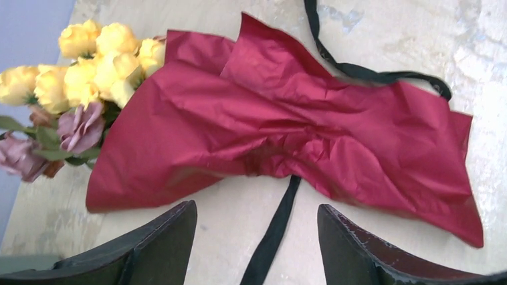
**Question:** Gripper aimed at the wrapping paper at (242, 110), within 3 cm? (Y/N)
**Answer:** N

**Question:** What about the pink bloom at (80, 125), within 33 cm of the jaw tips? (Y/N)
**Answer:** Y

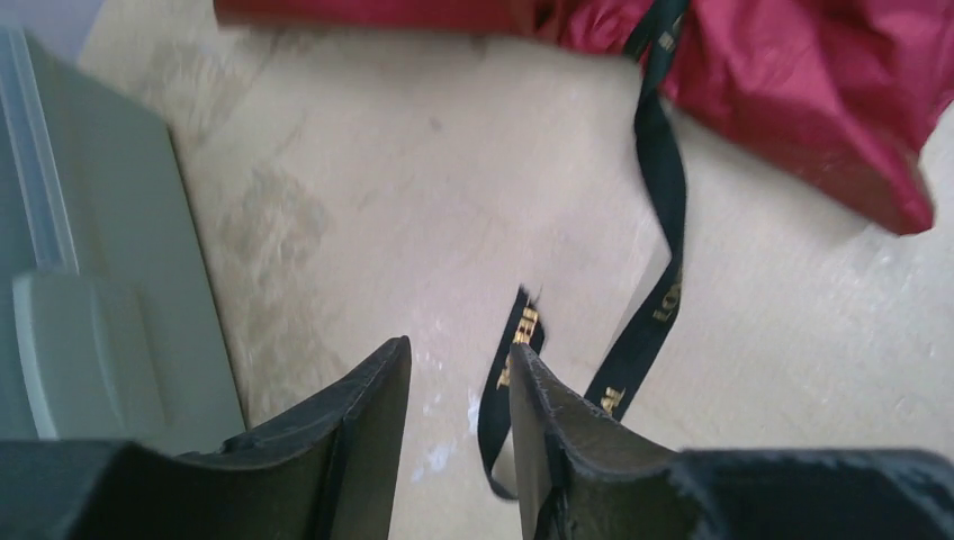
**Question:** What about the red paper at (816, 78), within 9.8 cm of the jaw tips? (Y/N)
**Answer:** N

